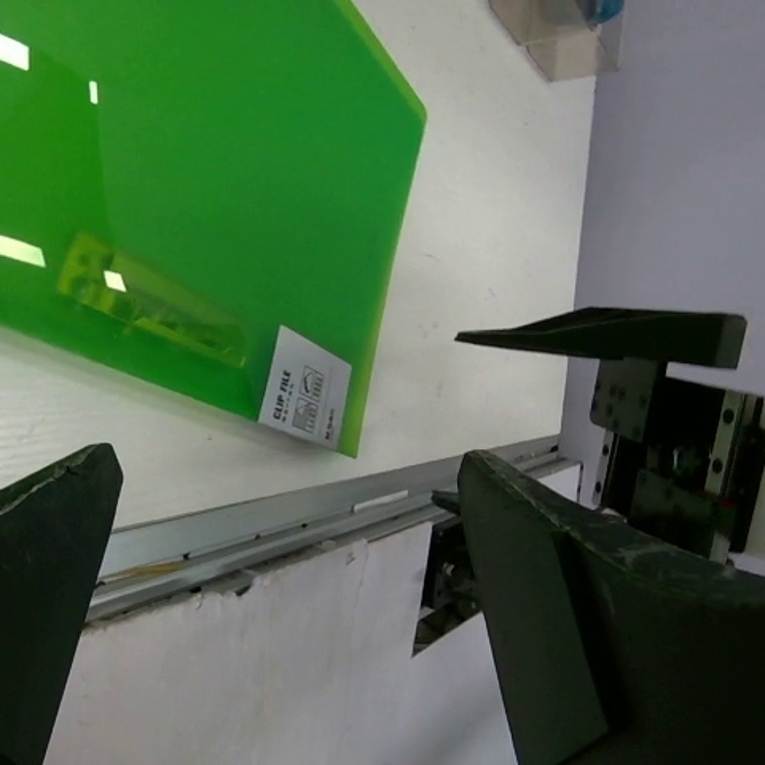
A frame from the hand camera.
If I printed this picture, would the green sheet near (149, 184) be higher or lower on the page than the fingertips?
Higher.

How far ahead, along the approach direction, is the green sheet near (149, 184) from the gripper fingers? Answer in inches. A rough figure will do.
6 inches.

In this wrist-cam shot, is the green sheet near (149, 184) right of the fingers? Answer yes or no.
No.

